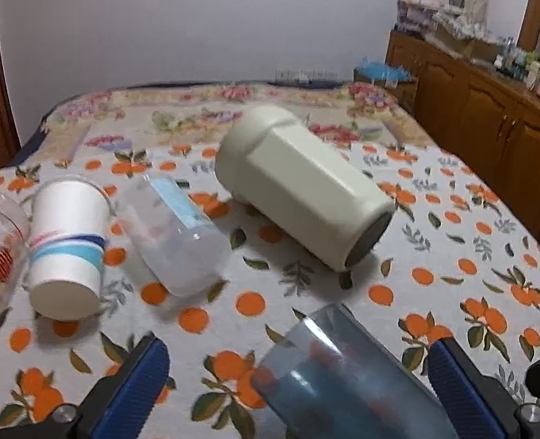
The translucent blue cup at (353,405) lies at roughly 13 centimeters from the camera.
In camera coordinates, the spot at pixel (337,137) has a depth of 108 centimeters.
The depth of the wooden cabinet at (511,135) is 123 centimeters.
